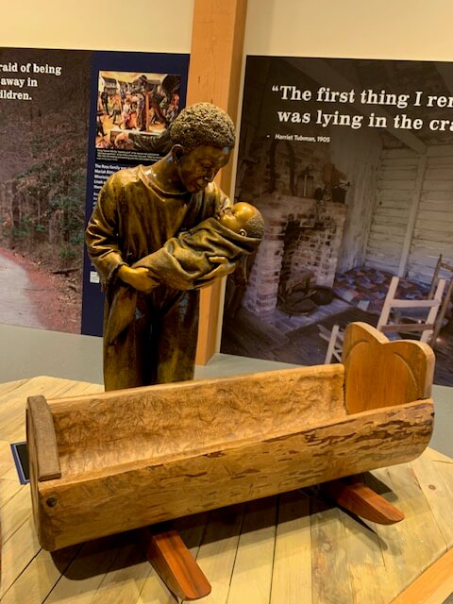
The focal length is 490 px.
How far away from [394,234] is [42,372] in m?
2.24

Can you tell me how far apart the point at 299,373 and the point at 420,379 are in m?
0.45

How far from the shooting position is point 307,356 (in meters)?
3.23

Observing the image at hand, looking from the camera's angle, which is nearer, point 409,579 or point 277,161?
point 409,579

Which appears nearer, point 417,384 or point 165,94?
point 417,384

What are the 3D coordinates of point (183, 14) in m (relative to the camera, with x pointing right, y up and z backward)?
(-0.25, 1.68, -2.85)

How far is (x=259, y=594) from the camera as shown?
4.09 ft

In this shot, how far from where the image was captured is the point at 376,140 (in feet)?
9.30

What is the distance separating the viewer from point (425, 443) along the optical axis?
61.7 inches

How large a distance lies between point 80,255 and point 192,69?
140 centimetres

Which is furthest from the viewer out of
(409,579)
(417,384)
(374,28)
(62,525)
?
(374,28)

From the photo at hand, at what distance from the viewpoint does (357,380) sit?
1851 mm

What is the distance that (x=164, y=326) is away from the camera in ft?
5.50

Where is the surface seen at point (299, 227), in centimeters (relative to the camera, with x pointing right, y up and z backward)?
(46, 46, -304)

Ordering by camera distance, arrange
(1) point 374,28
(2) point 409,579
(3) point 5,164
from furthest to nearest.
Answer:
(3) point 5,164, (1) point 374,28, (2) point 409,579

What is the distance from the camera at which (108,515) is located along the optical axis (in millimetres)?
1128

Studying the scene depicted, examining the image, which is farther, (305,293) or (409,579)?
(305,293)

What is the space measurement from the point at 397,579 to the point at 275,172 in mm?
2271

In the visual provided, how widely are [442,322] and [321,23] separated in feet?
6.26

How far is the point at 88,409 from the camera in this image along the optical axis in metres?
1.48

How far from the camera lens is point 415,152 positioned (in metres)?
2.81

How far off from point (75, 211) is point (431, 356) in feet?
8.21

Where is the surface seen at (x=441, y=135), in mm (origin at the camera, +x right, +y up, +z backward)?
(1218, 945, -2762)
